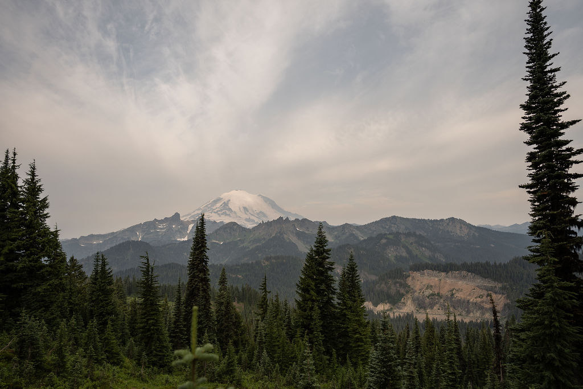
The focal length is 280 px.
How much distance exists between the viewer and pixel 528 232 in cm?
2194

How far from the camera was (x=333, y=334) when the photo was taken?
40.1m

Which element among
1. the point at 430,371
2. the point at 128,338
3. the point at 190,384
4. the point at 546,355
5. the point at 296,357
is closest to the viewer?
the point at 190,384

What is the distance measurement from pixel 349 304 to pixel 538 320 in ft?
84.9

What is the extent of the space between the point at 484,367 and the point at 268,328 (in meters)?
76.8

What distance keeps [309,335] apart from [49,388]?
27.1 meters

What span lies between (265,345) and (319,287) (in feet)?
35.9

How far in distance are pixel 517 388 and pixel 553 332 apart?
5.49m

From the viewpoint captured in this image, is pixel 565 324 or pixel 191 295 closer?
pixel 565 324

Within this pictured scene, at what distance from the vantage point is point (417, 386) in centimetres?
3362

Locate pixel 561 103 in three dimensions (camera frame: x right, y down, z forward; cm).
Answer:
(1987, -670, 2031)

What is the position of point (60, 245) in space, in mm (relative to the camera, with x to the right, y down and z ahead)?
(-29787, 6538, 35625)

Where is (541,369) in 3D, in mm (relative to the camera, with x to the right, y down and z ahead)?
(15866, 11144, 17547)

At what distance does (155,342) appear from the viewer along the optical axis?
36688 mm

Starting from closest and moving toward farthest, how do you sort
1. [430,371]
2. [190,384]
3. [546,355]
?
[190,384] → [546,355] → [430,371]

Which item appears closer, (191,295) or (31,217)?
(31,217)

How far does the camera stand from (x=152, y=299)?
3891 cm

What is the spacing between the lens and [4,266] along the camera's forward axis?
1091 inches

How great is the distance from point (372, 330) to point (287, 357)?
34.4 meters

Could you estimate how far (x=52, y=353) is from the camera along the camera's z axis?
21125 mm

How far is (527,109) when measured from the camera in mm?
21438

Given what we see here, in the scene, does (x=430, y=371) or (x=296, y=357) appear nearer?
(x=296, y=357)

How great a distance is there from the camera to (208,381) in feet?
90.6
